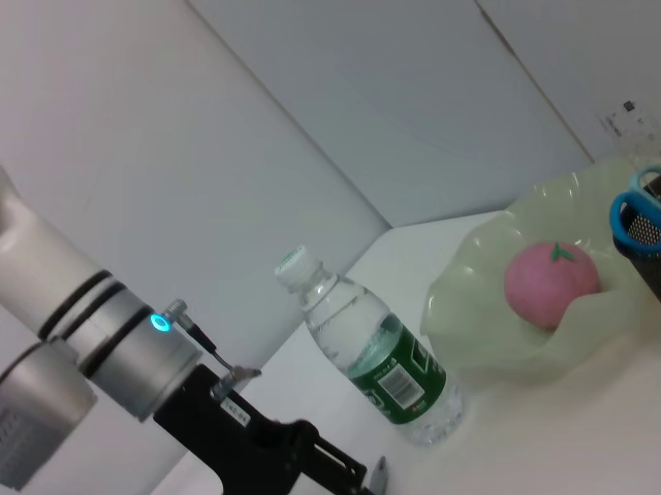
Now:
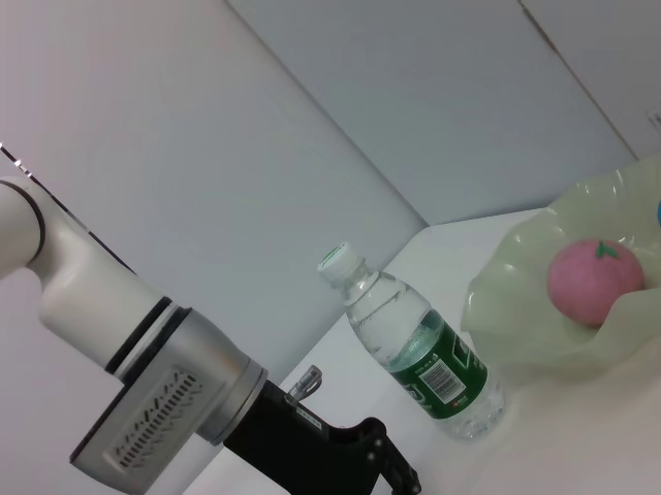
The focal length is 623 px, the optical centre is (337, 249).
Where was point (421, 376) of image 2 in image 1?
[380, 382]
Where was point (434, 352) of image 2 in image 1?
[392, 356]
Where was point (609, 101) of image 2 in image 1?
[565, 104]
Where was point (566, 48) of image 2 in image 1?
[523, 52]
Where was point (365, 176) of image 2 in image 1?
[327, 178]
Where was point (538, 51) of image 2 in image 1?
[496, 54]
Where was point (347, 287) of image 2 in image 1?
[305, 291]
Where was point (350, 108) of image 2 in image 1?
[311, 110]
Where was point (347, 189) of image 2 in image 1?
[309, 191]
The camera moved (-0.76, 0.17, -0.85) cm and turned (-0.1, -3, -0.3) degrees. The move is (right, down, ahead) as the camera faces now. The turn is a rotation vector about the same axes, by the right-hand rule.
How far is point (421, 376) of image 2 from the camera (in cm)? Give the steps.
Match in image 1: (380, 382)
Lens distortion: small
With the camera's turn undone = (380, 382) rotated by (0.1, 3, 0.3) degrees = (412, 382)
Disparity in x = 412 - 421 = -9 px, too small to triangulate
Depth ≈ 46.0 cm
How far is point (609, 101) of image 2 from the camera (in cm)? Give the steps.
Match in image 1: (565, 104)
Lens distortion: small
With the camera's turn undone = (565, 104) rotated by (0.1, 3, 0.3) degrees = (604, 101)
Disparity in x = 604 - 609 = -5 px, too small to triangulate
Depth ≈ 55.5 cm
